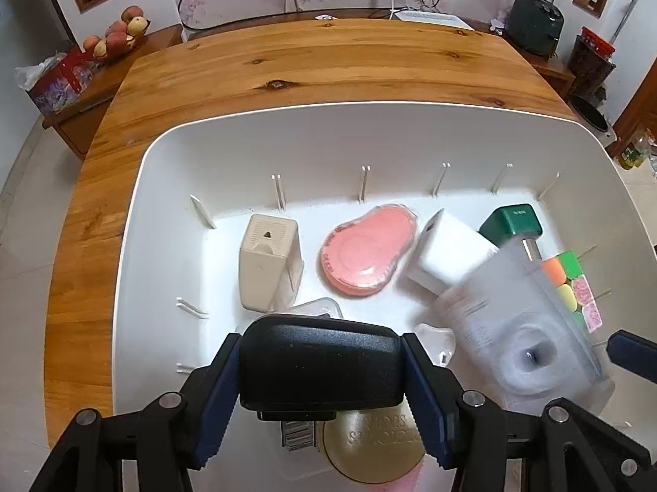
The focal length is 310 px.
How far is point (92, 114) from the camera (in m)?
0.705
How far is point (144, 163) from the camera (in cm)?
13.4
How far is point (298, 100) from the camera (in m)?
0.278
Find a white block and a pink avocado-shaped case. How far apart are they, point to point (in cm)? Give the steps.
White block: pixel (447, 252), depth ≈ 17.6 cm
Pink avocado-shaped case: pixel (368, 252), depth ≈ 18.9 cm
Offset in the image plane ≈ 4.8 cm
Depth offset = 18.9 - 17.6 = 1.3 cm
Total distance = √(offset in the image plane² + depth offset²) = √(4.8² + 1.3²) = 5.0 cm
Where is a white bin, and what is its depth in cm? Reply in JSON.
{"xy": [268, 138], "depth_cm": 16.3}
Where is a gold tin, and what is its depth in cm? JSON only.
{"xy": [372, 450], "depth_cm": 11.5}
